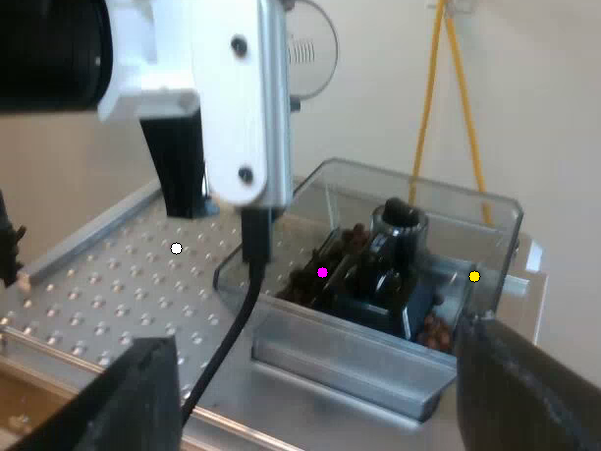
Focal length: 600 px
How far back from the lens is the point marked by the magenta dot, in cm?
Approx. 37.1 cm.
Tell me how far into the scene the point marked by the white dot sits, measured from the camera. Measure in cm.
Approx. 41.7 cm.
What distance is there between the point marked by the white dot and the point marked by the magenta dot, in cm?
Approx. 11.1 cm.
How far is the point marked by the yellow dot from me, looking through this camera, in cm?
Approx. 38.6 cm.
